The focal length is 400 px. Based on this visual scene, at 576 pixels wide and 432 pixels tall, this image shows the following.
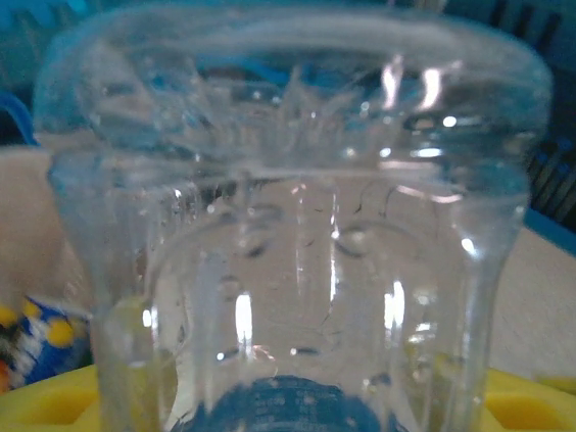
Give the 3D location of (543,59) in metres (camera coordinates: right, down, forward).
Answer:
(0.396, -0.242, 0.616)

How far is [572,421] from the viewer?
2.41 inches

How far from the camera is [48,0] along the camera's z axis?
389 mm

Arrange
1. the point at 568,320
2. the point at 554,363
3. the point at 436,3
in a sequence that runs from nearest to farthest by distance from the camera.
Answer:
the point at 554,363, the point at 568,320, the point at 436,3

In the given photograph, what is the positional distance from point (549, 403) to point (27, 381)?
12.43 inches

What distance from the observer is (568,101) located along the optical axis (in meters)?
0.61

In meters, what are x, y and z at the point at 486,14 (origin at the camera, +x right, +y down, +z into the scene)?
(0.325, -0.329, 0.653)

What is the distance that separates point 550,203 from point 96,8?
75.0 cm

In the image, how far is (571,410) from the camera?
6.4 cm

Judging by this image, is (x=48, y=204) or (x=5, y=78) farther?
(x=5, y=78)

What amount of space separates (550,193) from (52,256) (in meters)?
0.76

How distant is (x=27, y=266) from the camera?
0.38m

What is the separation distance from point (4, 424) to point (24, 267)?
380mm

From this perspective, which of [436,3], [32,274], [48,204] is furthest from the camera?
[436,3]

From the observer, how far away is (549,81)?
2.040ft

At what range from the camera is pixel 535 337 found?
1.755 feet

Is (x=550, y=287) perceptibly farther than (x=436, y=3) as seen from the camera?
No

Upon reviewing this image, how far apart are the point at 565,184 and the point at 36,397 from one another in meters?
0.79

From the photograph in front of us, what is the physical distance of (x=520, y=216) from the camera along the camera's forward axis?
0.71 m

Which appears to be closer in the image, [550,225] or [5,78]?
[5,78]

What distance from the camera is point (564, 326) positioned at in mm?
548

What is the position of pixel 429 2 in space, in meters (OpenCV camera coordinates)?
(0.248, -0.375, 0.701)

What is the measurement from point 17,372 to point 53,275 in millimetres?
144
